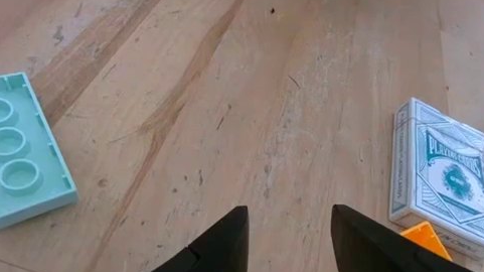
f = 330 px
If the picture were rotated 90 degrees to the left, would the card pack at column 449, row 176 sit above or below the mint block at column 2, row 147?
above
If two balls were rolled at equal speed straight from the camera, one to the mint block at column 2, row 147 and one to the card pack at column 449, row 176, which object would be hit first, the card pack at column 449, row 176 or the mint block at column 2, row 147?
the mint block
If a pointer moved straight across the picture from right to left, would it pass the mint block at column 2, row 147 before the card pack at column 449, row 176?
no
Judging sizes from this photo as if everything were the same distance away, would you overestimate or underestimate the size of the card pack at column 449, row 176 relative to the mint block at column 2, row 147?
underestimate
